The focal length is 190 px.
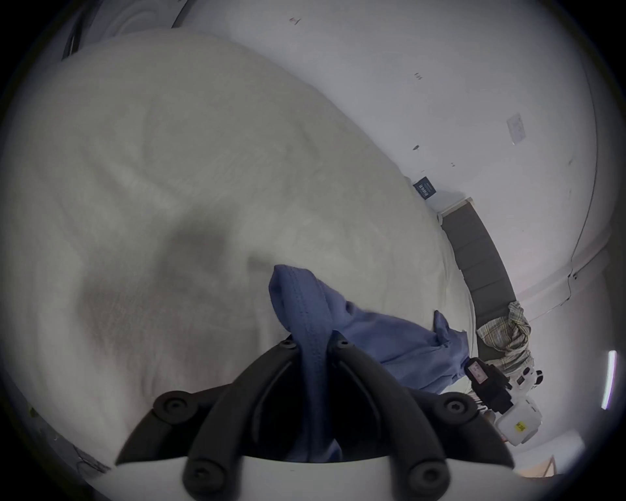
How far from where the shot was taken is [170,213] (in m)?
0.117

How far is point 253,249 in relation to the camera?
158 mm

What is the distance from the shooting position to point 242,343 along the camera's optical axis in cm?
12.0

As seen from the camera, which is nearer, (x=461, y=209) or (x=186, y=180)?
(x=186, y=180)

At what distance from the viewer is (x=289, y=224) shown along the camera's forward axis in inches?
7.73

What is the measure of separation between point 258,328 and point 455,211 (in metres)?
1.509

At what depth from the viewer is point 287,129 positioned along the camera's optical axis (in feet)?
0.906

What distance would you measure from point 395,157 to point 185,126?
3.778 ft

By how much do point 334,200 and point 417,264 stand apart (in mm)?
297

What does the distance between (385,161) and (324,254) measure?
2.513ft

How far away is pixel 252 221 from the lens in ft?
0.548

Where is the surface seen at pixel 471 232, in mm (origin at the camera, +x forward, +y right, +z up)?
(936, 1044, 123)

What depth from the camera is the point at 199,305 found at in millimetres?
111

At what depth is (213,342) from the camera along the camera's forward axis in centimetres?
10.7

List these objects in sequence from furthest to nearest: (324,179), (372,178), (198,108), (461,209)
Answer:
(461,209), (372,178), (324,179), (198,108)

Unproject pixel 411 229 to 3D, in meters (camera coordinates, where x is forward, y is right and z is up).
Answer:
(0.502, 0.292, 0.063)

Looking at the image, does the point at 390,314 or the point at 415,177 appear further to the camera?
the point at 415,177

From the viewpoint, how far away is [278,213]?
19.2 centimetres

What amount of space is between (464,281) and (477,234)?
35.0 cm

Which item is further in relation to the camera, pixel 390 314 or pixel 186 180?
pixel 390 314

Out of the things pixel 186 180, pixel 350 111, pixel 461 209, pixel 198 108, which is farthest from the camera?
pixel 461 209

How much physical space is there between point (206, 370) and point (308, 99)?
0.679m

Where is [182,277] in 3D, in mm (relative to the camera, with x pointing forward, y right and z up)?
(110, -93, -18)
